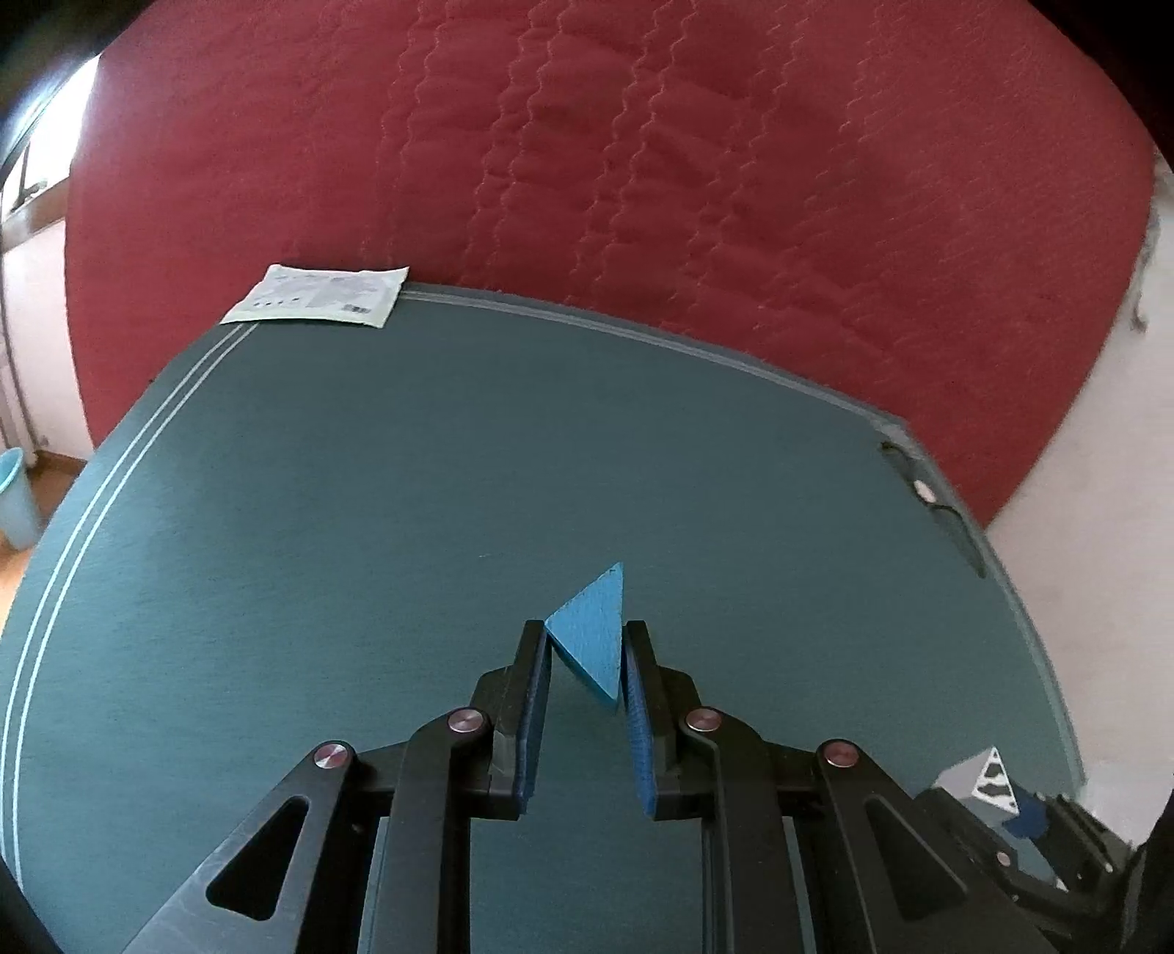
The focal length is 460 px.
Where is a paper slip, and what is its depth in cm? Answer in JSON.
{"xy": [287, 293], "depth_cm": 27.6}
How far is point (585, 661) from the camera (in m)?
0.104
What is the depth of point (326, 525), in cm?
16.7
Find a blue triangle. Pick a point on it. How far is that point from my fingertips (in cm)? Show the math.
Where the fingertips would meet: pixel (587, 635), depth ≈ 13.1 cm
Blue triangle: pixel (585, 627), depth ≈ 10.8 cm
Forward = object depth - fingertip depth = 10.8 - 13.1 = -2.3 cm
Right of the fingertips ≈ 0.0 cm
Down from the fingertips ≈ -0.8 cm
Straight-line distance = √(forward² + right² + down²) = √((-2.3)² + 0.0² + (-0.8)²) = 2.4 cm
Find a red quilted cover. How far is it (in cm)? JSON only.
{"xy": [890, 200], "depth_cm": 30.4}
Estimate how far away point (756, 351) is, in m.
0.438
